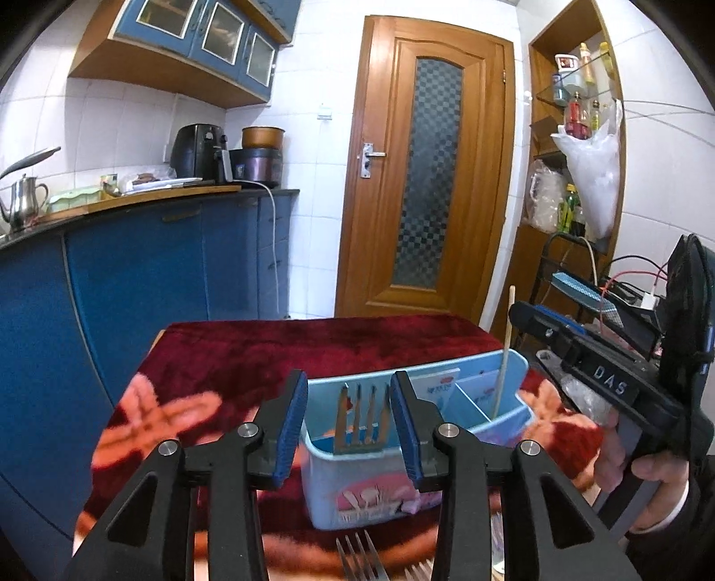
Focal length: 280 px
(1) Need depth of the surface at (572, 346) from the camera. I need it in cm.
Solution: ~10.8 centimeters
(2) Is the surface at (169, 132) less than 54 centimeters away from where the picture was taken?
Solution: nope
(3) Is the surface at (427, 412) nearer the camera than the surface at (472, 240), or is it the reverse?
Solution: the surface at (427, 412)
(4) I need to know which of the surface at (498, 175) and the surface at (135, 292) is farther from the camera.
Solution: the surface at (498, 175)
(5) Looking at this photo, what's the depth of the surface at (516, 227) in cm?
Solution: ~120.9 centimeters
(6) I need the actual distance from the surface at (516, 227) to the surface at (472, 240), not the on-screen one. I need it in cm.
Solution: ~25.8 centimeters
